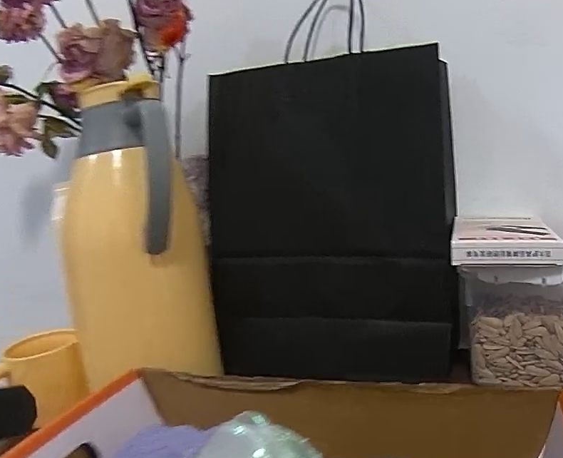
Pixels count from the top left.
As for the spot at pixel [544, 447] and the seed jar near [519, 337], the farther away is the seed jar near [519, 337].
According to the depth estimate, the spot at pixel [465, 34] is 54 cm from the camera.
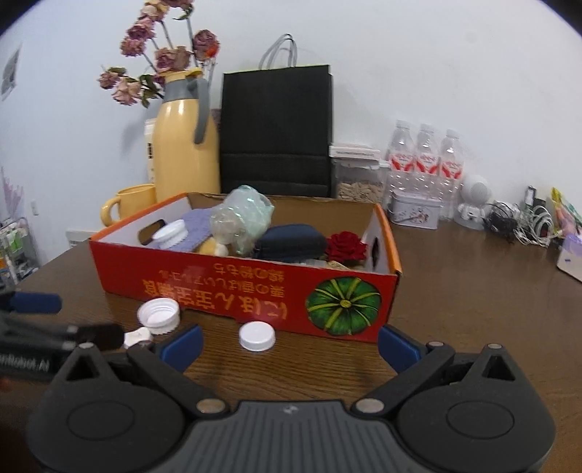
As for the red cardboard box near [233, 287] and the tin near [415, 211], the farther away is the tin.
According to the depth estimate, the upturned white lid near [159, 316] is 22 cm from the camera.
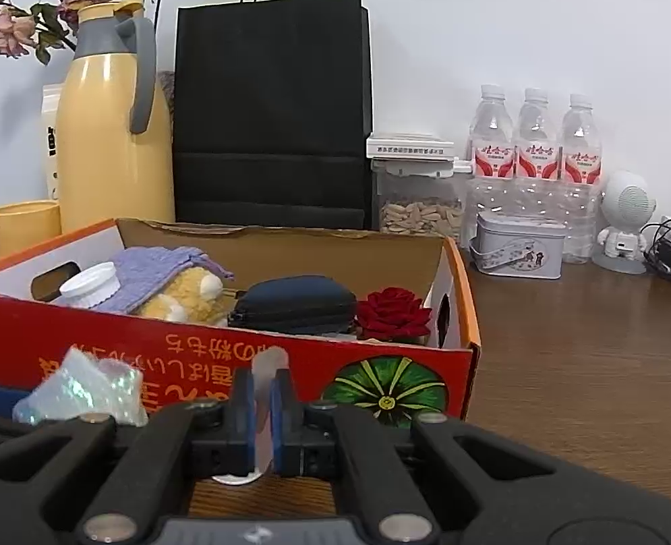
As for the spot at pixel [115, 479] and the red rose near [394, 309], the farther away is the red rose near [394, 309].
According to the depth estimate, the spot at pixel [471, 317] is 24 cm from the camera.
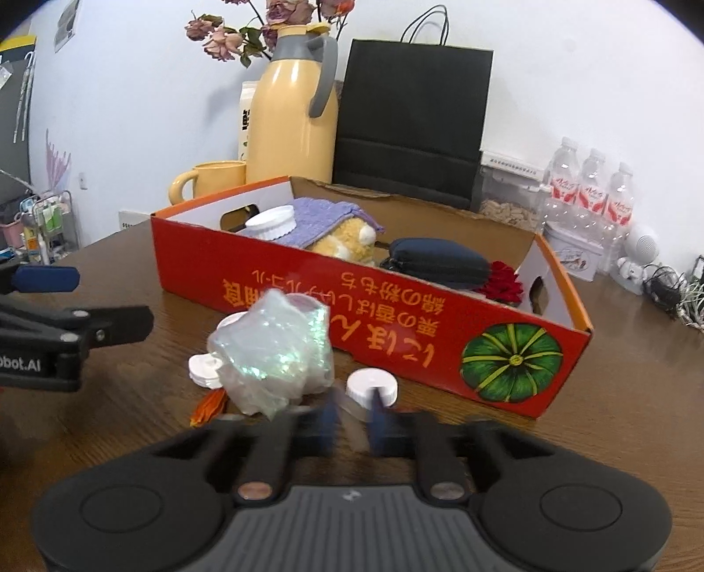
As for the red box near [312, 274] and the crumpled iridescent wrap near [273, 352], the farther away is the red box.
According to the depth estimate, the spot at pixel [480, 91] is 39 cm from the camera.
